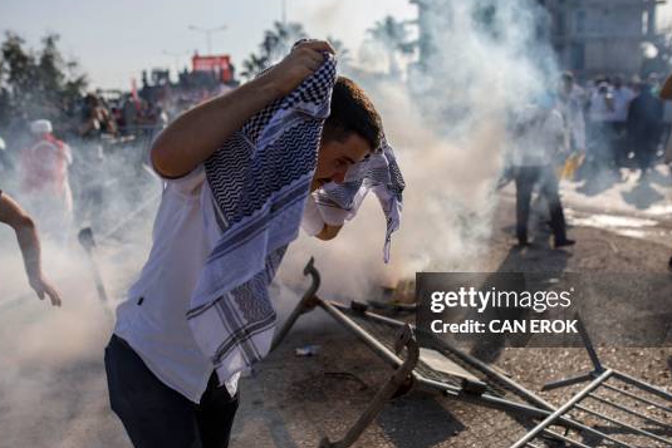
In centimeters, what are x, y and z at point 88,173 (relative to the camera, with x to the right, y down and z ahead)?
(-448, -91, 1131)

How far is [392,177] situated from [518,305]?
3650 millimetres

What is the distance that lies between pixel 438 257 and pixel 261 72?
507 centimetres

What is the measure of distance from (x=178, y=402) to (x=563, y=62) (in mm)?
50802

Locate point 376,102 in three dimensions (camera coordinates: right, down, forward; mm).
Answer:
(526, -1592, 8095)

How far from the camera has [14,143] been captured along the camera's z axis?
44.2ft

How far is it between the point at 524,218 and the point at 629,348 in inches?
129

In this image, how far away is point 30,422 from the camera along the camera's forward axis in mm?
3624

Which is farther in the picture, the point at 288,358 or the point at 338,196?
the point at 288,358

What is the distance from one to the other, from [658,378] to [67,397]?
146 inches

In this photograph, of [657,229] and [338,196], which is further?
[657,229]

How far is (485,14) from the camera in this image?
12080mm

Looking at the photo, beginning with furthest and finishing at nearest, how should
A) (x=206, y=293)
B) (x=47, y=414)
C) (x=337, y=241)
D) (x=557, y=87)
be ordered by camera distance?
(x=557, y=87) → (x=337, y=241) → (x=47, y=414) → (x=206, y=293)

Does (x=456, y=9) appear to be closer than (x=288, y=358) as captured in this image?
No

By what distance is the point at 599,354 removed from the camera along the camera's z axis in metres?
4.26

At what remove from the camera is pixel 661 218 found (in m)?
8.99

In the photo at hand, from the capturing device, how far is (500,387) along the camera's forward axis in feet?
12.1

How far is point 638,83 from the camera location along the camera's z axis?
56.7ft

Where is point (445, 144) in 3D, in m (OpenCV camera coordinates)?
(1.37, -0.99, 7.74)

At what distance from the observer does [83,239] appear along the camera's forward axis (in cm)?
490

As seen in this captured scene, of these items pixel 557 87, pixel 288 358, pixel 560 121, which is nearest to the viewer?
pixel 288 358

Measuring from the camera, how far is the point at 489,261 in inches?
267

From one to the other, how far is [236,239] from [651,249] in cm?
687
